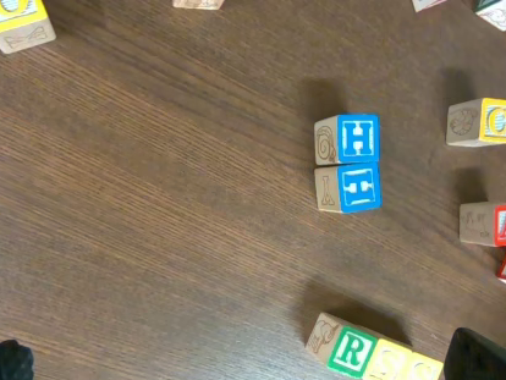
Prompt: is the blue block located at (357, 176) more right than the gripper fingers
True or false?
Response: true

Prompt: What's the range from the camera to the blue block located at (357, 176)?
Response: 10.1 inches

